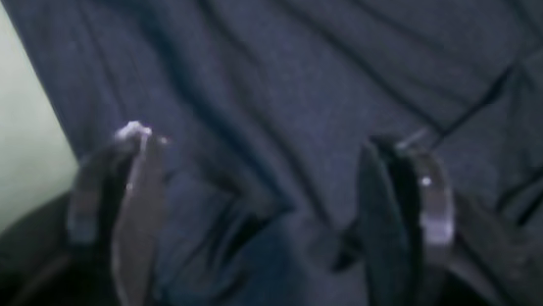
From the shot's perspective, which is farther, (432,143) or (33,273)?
(432,143)

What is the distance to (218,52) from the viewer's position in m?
0.203

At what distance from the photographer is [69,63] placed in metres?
0.188

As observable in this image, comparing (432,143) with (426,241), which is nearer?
(426,241)

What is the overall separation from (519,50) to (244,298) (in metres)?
0.169

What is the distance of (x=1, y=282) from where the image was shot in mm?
68

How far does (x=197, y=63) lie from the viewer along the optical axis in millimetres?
199

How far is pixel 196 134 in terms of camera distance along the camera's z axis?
199 millimetres

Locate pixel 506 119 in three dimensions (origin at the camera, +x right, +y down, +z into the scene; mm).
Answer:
(104, -14, 239)

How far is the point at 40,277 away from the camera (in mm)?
72

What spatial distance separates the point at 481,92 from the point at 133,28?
0.489 feet

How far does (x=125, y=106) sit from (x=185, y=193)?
0.038 meters

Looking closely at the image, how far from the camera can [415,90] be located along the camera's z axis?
22.7 cm

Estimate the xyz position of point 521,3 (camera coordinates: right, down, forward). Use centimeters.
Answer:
(11.3, -6.7, 25.0)

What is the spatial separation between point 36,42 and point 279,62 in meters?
0.087

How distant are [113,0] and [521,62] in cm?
17.7

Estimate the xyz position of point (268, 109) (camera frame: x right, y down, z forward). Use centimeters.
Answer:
(-0.1, -1.6, 20.6)

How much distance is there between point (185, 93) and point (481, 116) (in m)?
0.128

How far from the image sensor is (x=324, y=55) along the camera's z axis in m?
0.216

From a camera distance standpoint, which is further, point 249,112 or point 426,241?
point 249,112

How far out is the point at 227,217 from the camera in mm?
192
